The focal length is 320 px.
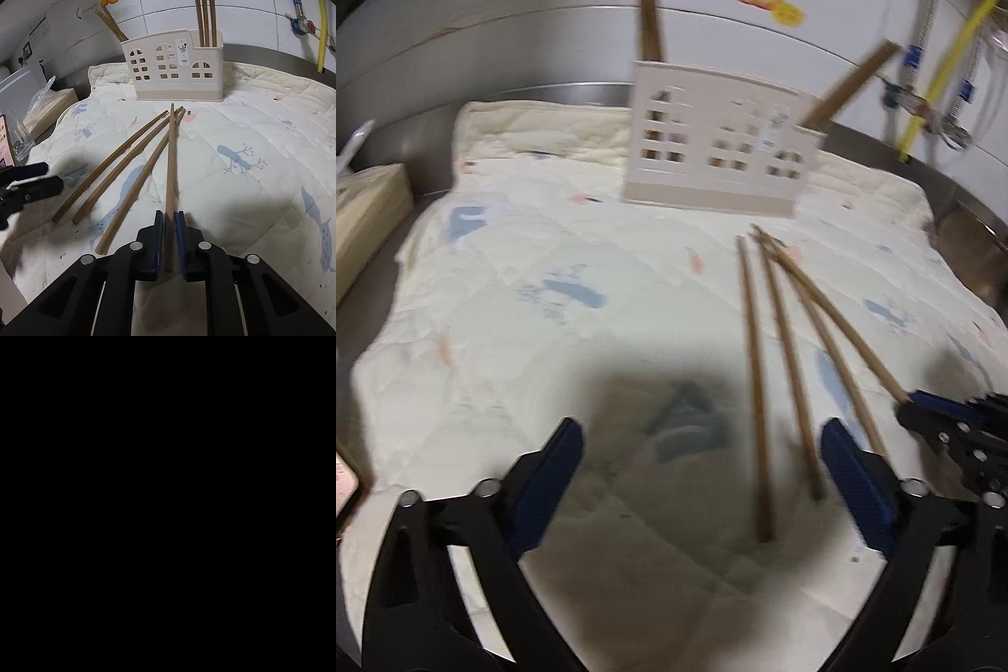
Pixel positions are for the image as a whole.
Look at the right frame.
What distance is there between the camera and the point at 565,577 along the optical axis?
0.302 ft

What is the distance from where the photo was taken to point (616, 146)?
300 mm

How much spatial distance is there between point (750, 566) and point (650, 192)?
0.942 ft

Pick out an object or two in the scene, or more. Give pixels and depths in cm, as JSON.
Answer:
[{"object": "quilted mat", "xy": [502, 321], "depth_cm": 17.0}, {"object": "cream utensil holder", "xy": [719, 160], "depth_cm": 25.2}]

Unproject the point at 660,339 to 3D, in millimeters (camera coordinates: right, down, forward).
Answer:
(-6, 2, 177)

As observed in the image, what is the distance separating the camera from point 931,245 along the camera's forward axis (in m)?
0.358

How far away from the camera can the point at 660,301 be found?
0.647ft

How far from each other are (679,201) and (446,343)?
0.748ft

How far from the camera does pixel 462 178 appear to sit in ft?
0.868

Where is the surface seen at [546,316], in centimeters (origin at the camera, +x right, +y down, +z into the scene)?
(-7.4, -1.1, 17.7)

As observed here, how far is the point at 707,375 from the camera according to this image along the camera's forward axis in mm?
165

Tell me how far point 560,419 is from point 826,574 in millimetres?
141

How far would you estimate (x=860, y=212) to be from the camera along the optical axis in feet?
1.195

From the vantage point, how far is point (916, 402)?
147mm

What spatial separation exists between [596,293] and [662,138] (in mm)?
149

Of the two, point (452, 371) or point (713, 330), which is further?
point (713, 330)

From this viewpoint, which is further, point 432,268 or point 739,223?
point 739,223

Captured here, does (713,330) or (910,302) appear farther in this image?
(910,302)
